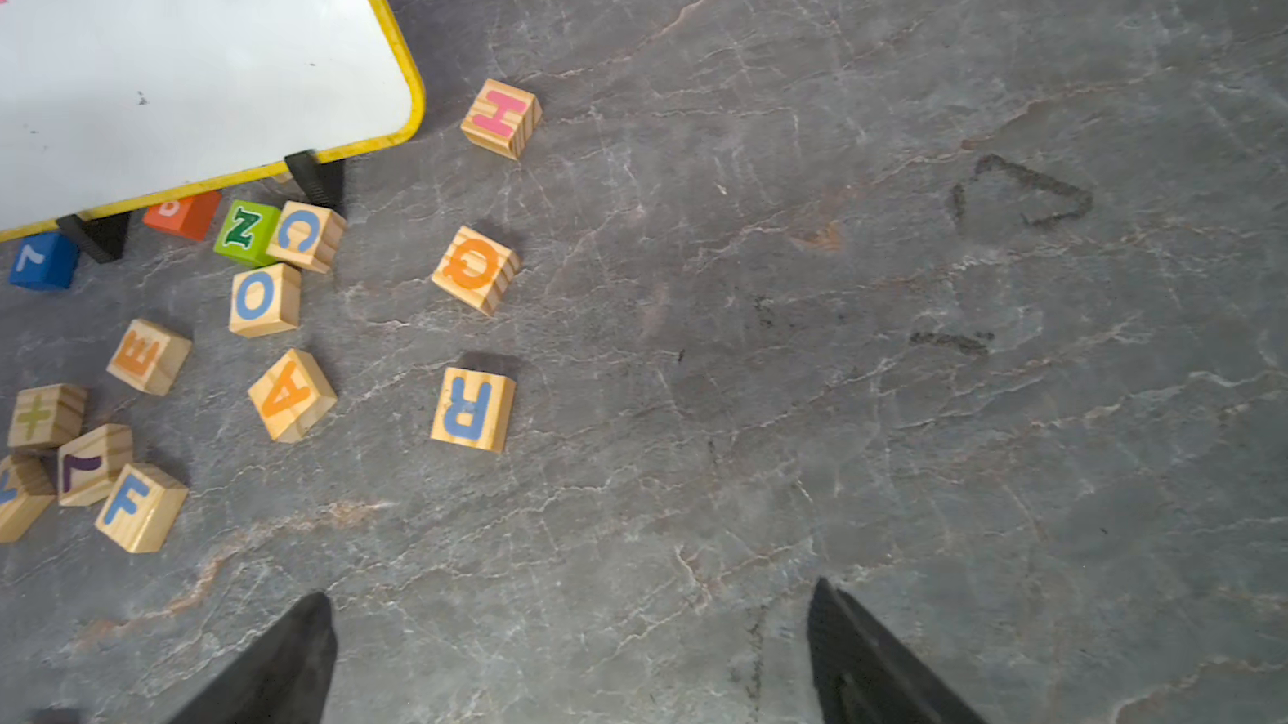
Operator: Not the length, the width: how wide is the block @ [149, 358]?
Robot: Around 3.3 cm
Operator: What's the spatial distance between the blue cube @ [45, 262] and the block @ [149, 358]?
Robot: Around 10.7 cm
